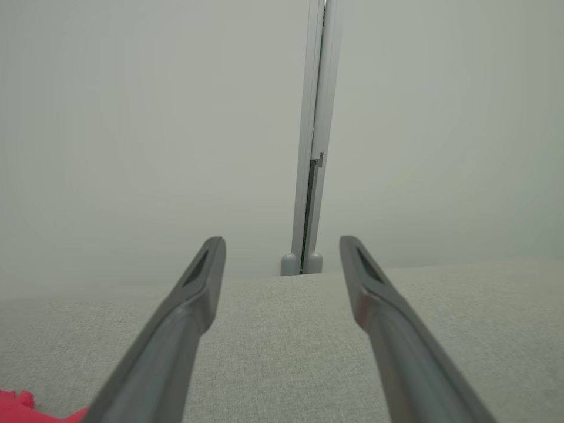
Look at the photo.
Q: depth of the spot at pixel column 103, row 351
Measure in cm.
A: 26.5 centimetres or so.
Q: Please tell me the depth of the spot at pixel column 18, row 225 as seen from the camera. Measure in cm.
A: It's roughly 58.4 centimetres from the lens.
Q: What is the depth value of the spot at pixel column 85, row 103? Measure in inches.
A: About 21.4 inches.
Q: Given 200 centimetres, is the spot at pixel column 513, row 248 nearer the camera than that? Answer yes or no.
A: Yes
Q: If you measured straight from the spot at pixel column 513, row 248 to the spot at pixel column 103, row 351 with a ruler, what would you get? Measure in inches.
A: Roughly 42.9 inches in a straight line.
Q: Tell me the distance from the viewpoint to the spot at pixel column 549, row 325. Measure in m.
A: Somewhere near 0.319 metres.
